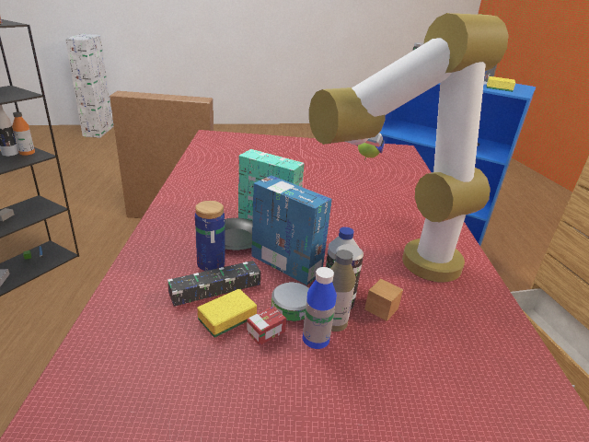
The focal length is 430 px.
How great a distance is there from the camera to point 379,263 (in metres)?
1.029

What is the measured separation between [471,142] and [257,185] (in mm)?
449

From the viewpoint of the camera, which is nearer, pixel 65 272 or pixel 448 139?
pixel 448 139

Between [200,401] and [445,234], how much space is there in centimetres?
61.2

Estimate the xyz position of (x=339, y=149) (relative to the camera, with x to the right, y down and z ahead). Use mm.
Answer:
(176, -281, 1688)

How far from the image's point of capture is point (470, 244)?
3.731ft

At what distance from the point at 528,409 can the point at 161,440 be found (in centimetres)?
57.9

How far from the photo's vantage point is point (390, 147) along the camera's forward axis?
1.751 metres

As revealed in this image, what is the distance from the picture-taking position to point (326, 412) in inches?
26.27

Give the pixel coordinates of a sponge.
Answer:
(226, 312)

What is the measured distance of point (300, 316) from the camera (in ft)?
2.721

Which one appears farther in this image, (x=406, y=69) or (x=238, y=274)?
(x=238, y=274)

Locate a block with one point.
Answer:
(383,299)

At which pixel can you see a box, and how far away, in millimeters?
(266,325), 773 millimeters

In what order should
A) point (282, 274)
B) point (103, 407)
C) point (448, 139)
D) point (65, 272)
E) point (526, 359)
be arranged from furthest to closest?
point (65, 272) > point (282, 274) > point (448, 139) > point (526, 359) > point (103, 407)

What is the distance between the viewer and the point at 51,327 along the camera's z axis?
163.8 centimetres

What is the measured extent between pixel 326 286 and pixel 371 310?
194 mm

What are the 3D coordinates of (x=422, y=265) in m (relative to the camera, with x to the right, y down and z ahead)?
(0.292, 0.102, 0.976)

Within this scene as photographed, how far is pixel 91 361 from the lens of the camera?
0.719 m

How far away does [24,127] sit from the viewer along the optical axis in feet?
5.648
